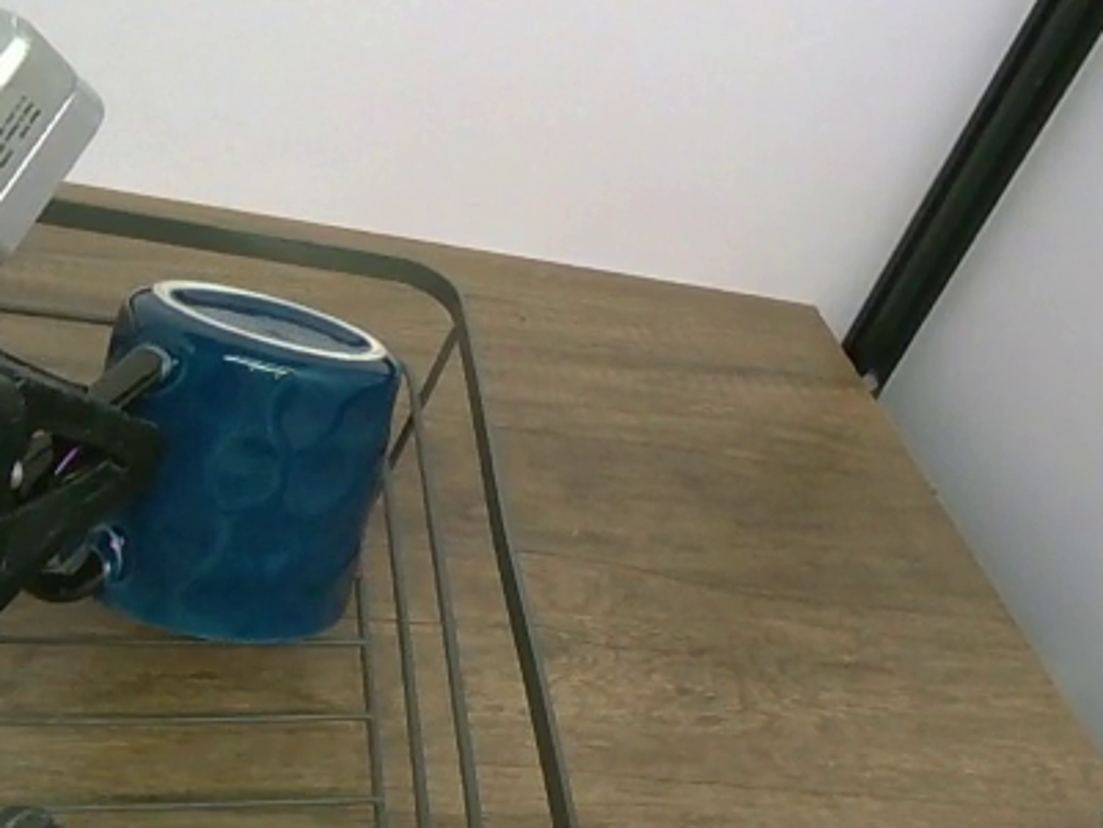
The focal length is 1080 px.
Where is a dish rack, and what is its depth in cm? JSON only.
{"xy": [323, 823], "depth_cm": 33.3}
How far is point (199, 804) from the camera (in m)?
0.32
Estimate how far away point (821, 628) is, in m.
0.47
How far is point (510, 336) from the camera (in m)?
0.57
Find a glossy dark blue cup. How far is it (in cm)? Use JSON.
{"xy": [273, 397], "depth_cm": 28.9}
